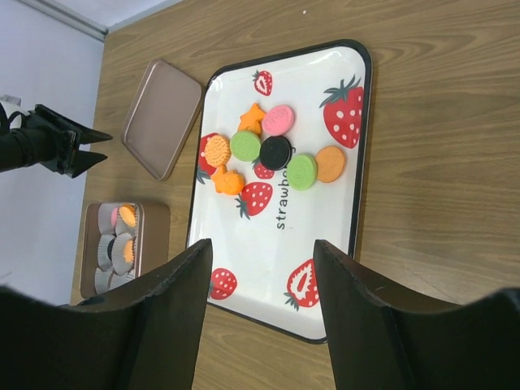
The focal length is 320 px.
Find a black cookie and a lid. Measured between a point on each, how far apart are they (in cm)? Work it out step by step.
Black cookie: at (275, 150), depth ~ 40.9 cm
Lid: at (165, 107), depth ~ 58.4 cm
Difference in the image plane ~ 22.3 cm
Depth difference = 58.4 - 40.9 = 17.5 cm
Total distance = sqrt(difference in the image plane**2 + depth difference**2) = sqrt(22.3**2 + 17.5**2) = 28.3 cm
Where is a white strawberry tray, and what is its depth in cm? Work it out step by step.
Pixel: (262, 231)
Edges: (263, 323), (290, 52)
Span in pixels = sqrt((290 - 263)**2 + (323 - 52)**2) = 272 px
Real span ~ 35.2 cm
Distance = focal length * real span / span in pixels = 320 * 35.2 / 272 = 41.4 cm
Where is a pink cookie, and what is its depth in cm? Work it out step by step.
Pixel: (279, 119)
Edges: (266, 132), (290, 108)
Span in pixels = sqrt((290 - 266)**2 + (132 - 108)**2) = 34 px
Real span ~ 4.2 cm
Distance = focal length * real span / span in pixels = 320 * 4.2 / 34 = 39.5 cm
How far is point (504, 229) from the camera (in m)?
0.273
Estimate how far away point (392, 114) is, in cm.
33.6
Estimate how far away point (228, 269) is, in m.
0.457
